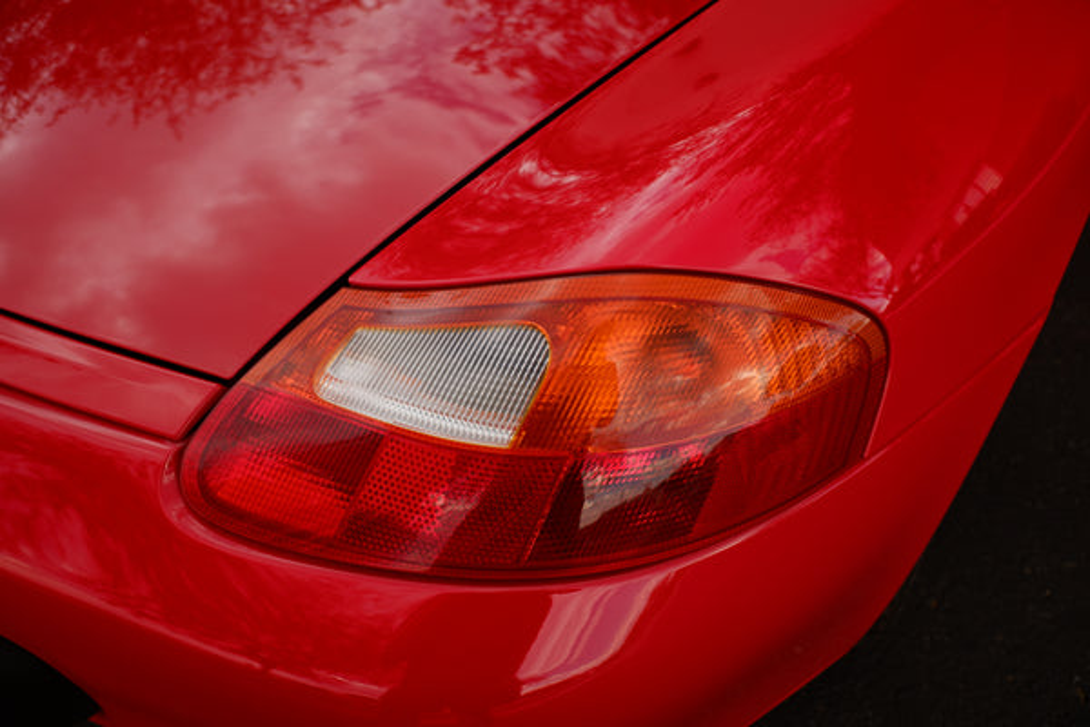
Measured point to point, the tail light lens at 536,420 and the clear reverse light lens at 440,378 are 63 millimetres apart.
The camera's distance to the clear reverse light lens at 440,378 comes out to 726 millimetres.
